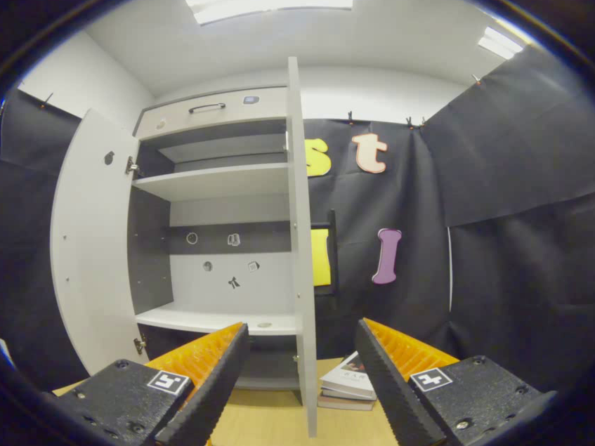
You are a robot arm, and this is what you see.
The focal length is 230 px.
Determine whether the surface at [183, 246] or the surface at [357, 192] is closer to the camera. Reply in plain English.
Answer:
The surface at [183, 246] is closer to the camera.
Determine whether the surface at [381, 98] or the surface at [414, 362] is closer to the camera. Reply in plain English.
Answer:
The surface at [414, 362] is closer to the camera.
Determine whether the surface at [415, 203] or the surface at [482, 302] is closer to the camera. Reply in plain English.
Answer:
The surface at [482, 302] is closer to the camera.
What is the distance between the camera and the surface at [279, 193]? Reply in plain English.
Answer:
77.9 cm or so.
